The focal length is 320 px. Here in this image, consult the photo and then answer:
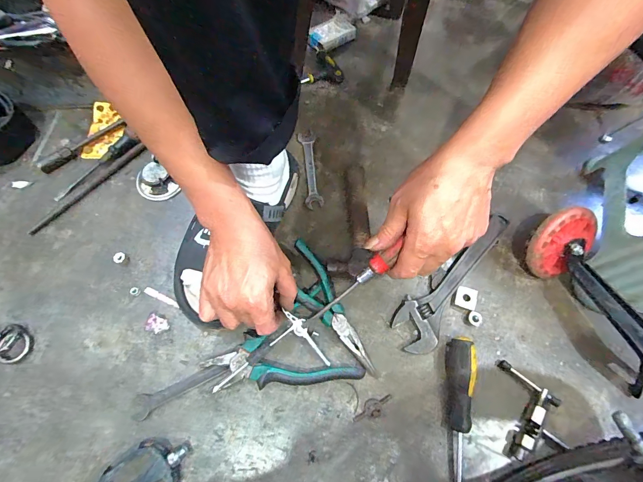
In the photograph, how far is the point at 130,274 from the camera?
0.44 metres

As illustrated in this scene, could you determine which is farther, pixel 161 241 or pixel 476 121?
pixel 161 241

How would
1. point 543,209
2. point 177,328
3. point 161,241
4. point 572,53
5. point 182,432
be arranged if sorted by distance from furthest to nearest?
point 543,209 > point 161,241 > point 177,328 > point 182,432 > point 572,53

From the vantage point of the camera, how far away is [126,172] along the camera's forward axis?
1.638 ft

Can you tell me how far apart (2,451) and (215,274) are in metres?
0.30

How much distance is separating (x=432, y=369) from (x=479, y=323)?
0.09 metres

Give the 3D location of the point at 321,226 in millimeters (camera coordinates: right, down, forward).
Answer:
(-1, -22, 477)

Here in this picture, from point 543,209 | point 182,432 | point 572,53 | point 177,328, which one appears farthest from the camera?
point 543,209

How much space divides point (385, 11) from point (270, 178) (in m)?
0.52

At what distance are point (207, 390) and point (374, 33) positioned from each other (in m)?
0.72

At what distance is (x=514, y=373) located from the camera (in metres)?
0.42

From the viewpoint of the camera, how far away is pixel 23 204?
0.47 meters

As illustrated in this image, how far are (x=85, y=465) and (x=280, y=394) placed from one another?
217 mm

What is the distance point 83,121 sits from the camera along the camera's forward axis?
1.756 feet

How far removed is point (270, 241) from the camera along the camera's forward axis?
0.34 metres

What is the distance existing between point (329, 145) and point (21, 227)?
46.9cm

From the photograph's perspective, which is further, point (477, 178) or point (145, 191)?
point (145, 191)

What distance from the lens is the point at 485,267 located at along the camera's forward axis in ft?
1.54

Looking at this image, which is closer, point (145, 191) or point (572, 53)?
point (572, 53)

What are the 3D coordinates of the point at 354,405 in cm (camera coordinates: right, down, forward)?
(3.9, 19.6, 39.3)

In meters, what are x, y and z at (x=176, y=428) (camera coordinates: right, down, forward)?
(-0.166, 0.213, 0.375)

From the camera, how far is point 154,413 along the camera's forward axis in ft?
1.23

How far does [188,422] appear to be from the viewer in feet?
1.24
